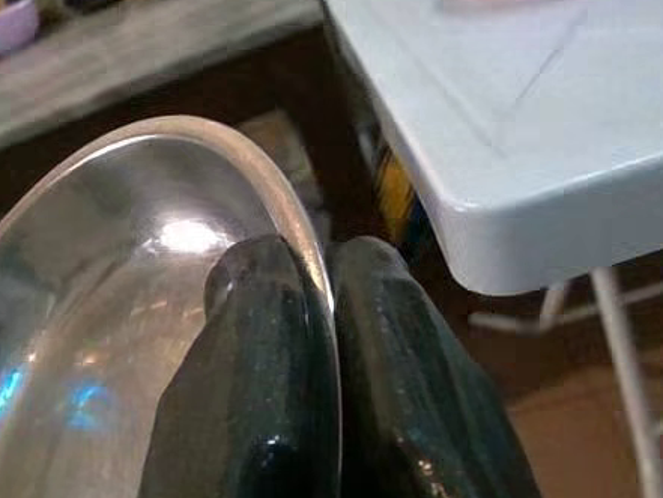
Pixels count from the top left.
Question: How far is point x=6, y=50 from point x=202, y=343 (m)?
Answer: About 1.08 m.

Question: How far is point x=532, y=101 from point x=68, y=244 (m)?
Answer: About 0.21 m.

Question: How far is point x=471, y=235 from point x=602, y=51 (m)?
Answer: About 0.14 m.

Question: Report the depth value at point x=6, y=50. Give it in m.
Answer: The depth is 0.96 m.

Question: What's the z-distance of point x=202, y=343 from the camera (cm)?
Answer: Roughly 7 cm.

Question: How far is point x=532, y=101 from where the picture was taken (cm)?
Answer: 29 cm or so.

